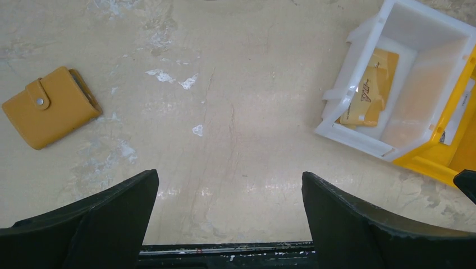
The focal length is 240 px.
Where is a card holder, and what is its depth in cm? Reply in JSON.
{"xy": [51, 109], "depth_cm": 32.4}
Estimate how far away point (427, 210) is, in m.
0.385
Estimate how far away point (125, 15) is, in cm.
33.4
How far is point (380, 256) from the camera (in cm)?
6.6
